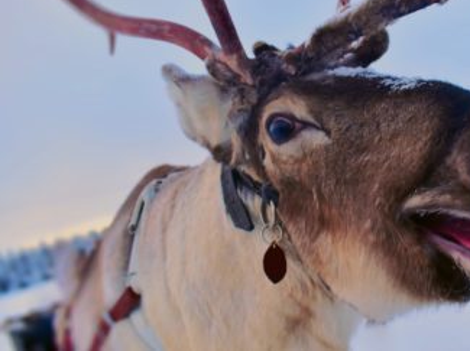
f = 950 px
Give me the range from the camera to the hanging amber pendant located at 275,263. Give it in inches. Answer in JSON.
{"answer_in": 39.8}

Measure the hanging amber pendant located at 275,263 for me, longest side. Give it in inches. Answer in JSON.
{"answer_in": 1.7}

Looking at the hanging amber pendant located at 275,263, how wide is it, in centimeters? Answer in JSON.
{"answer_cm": 2.3}

